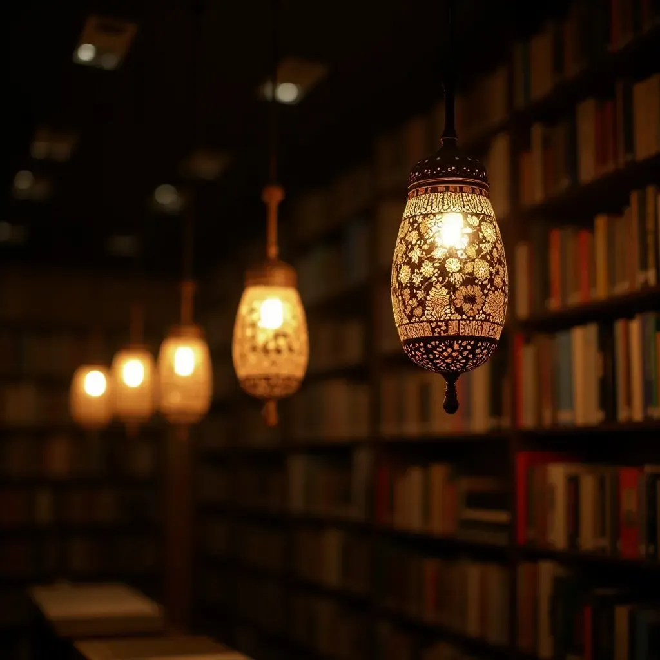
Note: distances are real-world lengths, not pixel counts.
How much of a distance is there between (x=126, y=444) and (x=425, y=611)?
3.80 m

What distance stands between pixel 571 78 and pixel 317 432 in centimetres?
242

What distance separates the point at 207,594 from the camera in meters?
6.32

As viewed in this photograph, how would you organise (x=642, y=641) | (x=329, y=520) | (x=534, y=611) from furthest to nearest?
(x=329, y=520) > (x=534, y=611) > (x=642, y=641)

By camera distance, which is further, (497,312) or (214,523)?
(214,523)

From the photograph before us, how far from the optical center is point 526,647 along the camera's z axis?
277cm

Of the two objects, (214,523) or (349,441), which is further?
(214,523)

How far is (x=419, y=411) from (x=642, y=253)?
1.38m

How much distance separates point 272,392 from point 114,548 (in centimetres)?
470

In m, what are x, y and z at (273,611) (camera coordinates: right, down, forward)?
(-0.33, 1.63, 5.02)

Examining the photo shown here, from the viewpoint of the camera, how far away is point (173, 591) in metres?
6.57

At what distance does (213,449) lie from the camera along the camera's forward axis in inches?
251

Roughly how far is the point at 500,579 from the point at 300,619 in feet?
6.30

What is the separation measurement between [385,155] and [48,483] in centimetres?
389

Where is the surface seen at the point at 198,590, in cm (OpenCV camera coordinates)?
(-98, 194, 650)

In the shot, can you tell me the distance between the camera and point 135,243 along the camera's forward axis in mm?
6055

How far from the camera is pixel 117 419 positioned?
261 inches

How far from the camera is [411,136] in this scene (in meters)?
3.72

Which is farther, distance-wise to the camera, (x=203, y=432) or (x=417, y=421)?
(x=203, y=432)

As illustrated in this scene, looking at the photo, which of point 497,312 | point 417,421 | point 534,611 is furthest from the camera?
point 417,421

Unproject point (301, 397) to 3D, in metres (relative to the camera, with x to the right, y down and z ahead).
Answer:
(-0.16, 0.38, 4.85)

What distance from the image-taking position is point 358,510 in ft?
13.3

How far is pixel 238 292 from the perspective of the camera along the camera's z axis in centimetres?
600
